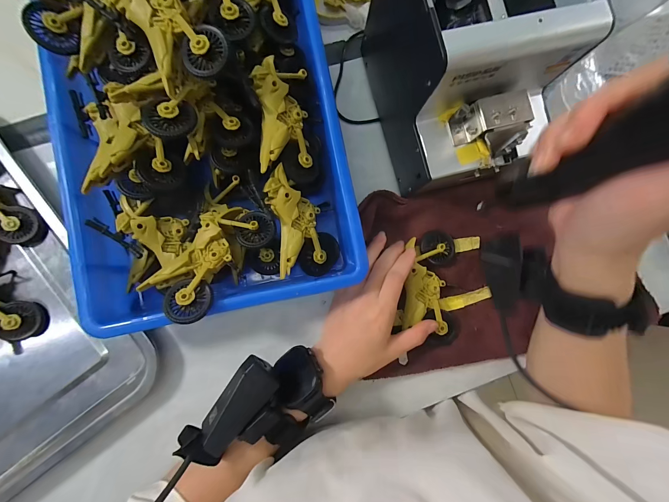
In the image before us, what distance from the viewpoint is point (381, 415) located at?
30.8 cm

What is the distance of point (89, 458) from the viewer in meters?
0.279

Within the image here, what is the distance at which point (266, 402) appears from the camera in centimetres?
23.1

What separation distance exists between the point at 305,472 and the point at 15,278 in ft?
1.135

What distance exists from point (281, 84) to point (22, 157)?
0.921ft

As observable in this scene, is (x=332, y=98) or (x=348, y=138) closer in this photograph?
(x=332, y=98)

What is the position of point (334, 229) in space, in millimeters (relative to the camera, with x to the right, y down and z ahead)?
(0, -23, 310)

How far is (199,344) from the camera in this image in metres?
0.299

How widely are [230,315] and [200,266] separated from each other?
3.18 inches

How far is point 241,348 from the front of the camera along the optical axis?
0.305 m

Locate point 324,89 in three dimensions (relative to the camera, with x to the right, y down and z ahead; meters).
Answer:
(-0.009, -0.151, 0.265)

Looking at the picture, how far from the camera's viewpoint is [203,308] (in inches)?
9.14

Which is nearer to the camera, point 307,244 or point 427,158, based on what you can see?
point 427,158

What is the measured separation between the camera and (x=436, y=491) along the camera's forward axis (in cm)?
17.3

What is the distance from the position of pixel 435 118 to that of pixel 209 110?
19.6 centimetres

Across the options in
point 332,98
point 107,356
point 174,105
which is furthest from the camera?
point 107,356

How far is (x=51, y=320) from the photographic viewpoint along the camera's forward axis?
0.944 ft

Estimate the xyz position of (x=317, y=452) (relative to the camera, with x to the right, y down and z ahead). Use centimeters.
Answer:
(-1.4, 16.4, 23.1)

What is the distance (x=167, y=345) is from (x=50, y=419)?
133 mm

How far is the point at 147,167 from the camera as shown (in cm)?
23.9

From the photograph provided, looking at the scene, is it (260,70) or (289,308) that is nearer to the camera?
(260,70)

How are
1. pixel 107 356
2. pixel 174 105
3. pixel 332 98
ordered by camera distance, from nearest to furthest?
pixel 174 105
pixel 332 98
pixel 107 356

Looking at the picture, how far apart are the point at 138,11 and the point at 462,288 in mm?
378
